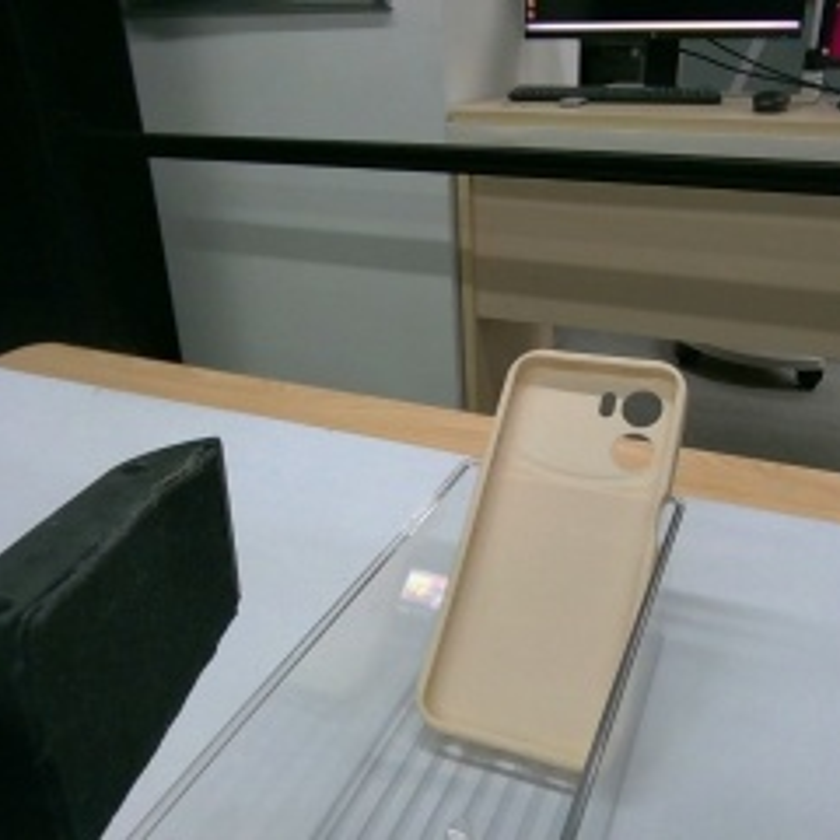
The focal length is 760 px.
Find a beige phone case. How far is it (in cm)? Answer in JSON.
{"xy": [554, 572], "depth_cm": 30.6}
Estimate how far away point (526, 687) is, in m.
0.288
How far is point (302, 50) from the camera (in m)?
1.457
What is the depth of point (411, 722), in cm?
29.8
